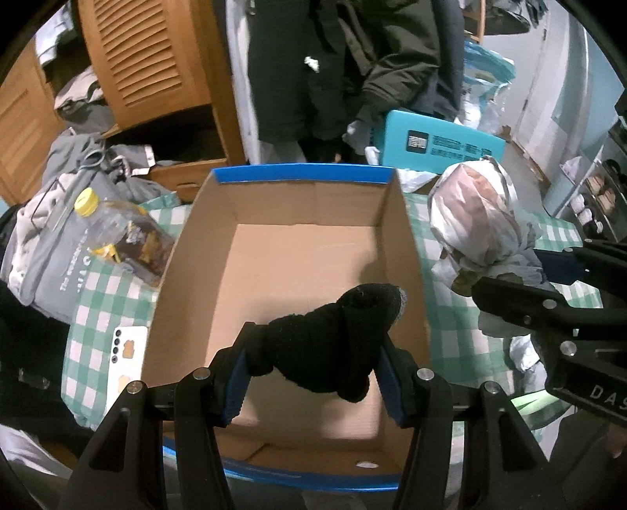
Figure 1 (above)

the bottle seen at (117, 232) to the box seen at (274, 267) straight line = 207 mm.
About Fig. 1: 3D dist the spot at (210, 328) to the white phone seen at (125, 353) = 154 mm.
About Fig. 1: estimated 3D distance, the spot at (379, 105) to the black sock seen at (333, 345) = 489 mm.
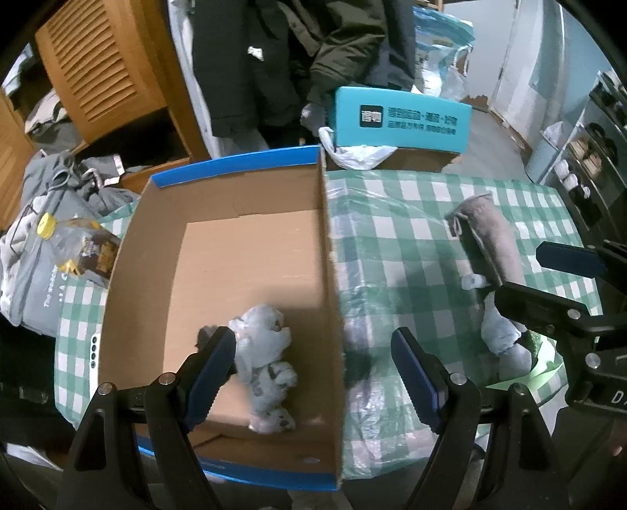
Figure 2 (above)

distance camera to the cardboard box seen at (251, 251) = 312 mm.
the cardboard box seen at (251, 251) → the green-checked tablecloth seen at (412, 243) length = 218 mm.
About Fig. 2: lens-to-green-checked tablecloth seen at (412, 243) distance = 308 mm.
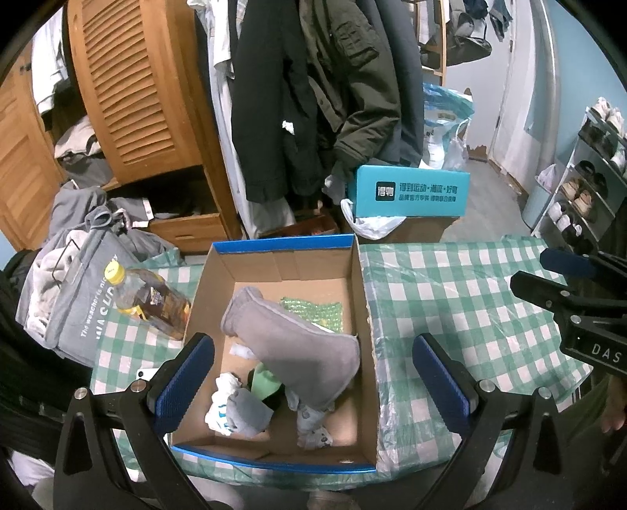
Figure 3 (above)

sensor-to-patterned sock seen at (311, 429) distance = 252 mm.
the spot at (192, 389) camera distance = 80 mm.
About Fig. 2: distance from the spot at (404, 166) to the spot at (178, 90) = 665 mm.
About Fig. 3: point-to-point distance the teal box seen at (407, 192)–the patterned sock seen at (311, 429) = 558 mm.
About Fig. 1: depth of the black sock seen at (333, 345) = 94 mm.
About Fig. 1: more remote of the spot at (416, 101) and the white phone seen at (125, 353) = The spot at (416, 101).
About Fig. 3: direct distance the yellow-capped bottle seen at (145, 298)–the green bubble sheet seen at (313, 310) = 259 mm.
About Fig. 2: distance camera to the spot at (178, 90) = 470 mm.
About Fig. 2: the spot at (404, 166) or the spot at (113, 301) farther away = The spot at (404, 166).
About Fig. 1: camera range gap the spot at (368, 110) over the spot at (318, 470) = 289 mm.
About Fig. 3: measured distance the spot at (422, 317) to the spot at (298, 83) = 568 mm.
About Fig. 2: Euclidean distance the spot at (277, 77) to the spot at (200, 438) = 622 mm.
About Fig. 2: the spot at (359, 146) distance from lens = 470 mm.
